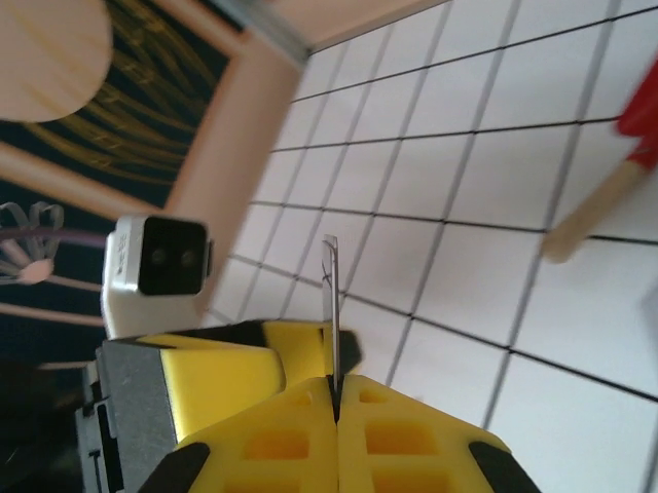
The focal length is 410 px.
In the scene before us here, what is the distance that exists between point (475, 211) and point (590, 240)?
0.104 meters

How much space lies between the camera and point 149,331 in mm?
204

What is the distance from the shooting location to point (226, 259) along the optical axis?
713 mm

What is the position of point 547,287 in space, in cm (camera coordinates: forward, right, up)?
(31.3, 17.0, -2.8)

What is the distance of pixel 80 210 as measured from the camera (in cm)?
62.6

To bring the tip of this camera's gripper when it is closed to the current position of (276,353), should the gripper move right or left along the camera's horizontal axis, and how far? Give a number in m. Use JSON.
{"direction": "left", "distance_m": 0.021}

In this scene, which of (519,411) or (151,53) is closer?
(519,411)

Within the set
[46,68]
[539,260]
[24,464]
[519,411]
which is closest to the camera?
[24,464]

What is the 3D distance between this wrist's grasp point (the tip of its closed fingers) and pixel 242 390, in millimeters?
55

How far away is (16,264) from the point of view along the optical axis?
584mm

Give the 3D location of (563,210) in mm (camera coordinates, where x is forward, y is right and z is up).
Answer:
(324, 189, 33)

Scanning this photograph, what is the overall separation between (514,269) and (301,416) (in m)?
0.310

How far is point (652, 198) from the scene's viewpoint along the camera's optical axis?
0.926 ft

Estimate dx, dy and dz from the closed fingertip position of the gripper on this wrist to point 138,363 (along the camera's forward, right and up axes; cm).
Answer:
(4.9, -6.9, -0.5)

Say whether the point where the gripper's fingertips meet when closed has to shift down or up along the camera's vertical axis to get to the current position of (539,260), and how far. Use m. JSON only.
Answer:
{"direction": "up", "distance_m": 0.027}

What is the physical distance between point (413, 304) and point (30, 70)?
61.7 centimetres

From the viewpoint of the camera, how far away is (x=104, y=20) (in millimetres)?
615

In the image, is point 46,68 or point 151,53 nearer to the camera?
point 46,68

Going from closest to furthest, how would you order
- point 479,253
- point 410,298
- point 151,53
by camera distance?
1. point 479,253
2. point 410,298
3. point 151,53

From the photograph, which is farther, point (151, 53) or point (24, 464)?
point (151, 53)

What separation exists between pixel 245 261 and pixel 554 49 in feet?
1.633

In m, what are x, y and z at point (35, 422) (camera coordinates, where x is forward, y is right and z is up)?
(0.200, -0.146, -0.085)

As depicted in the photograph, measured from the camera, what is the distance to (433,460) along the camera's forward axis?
0.191 ft

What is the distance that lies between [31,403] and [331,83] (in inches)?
23.56

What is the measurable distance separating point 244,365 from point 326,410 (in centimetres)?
7.2

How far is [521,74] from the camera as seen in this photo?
397 mm

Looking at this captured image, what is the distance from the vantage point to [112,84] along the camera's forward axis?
63.2cm
